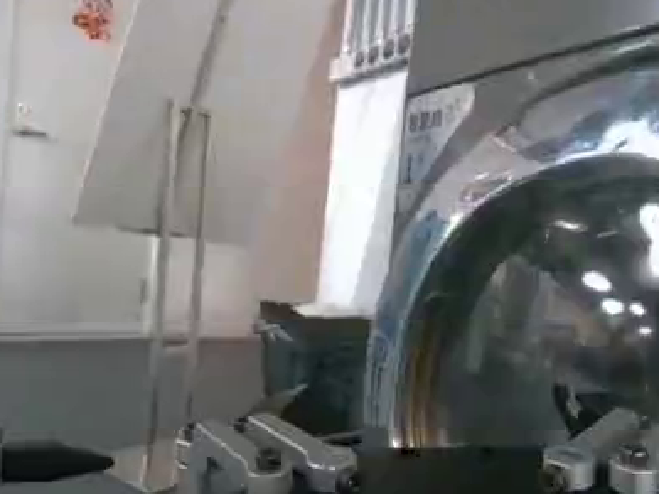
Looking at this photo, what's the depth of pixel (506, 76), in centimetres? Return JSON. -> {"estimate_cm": 51.2}
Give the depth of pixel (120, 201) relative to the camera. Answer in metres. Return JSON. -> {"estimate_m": 1.442}
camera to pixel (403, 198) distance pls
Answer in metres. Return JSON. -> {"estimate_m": 0.627}
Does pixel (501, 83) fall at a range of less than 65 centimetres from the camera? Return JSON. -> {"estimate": true}
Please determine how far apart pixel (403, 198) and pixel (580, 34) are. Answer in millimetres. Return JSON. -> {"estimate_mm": 255}
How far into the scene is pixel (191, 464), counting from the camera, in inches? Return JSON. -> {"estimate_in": 5.9}
